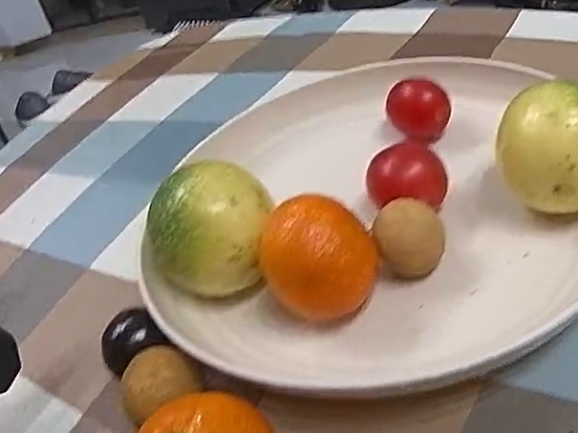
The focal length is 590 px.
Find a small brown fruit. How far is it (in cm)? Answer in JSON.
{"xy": [411, 236], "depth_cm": 21.0}
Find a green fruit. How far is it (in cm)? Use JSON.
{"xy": [207, 229], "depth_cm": 20.7}
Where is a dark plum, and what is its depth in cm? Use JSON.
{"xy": [131, 338], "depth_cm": 20.6}
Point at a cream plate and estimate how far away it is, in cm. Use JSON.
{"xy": [524, 309], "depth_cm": 20.3}
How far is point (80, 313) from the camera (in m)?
0.261
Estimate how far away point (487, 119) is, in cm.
29.1
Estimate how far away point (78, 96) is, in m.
0.490
